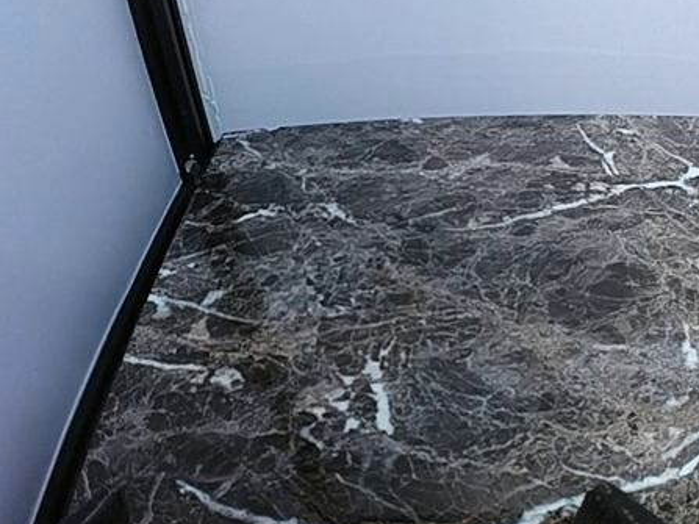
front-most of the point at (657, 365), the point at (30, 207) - The point at (657, 365).
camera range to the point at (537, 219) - 30.2 cm.
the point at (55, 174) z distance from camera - 28.0 cm.
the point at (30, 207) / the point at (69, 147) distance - 5.4 cm.
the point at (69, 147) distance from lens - 29.3 cm.
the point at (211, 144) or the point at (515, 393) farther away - The point at (211, 144).
